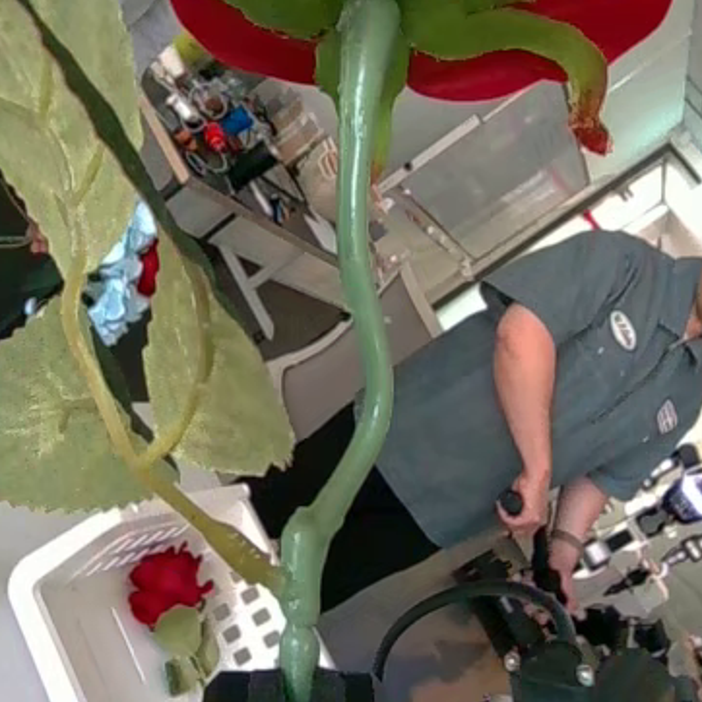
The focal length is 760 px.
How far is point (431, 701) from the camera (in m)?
3.031
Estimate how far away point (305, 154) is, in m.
2.973
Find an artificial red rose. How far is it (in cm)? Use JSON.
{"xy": [167, 578], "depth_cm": 73.3}
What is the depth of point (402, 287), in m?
2.241
